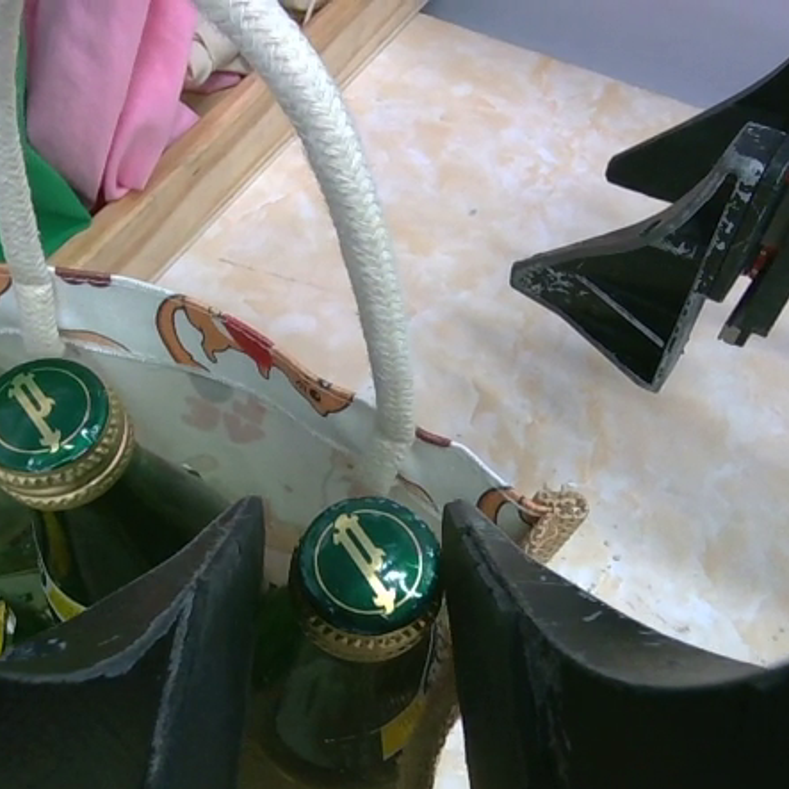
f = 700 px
Given the gripper's current pointing direction, how far ahead of the fingertips is the bag located at x=219, y=401? Roughly is fine.
Answer:
Approx. 7 centimeters.
In the photo, does the bag located at x=219, y=401 appear to the left of the hand? Answer yes or no.
Answer:
Yes
Determine whether the gripper is lined up with the Perrier bottle located at x=116, y=508 to a tolerance of 3 centimeters. Answer yes or no.
Answer:
No
distance gripper fingertips→the green bottle located at x=349, y=642? Roughly is fine.
Answer:
The gap is 4 centimeters.
If I'm looking through this camera, how far away is the Perrier bottle located at x=116, y=508? Roughly is fine.
Answer:
16 centimeters.
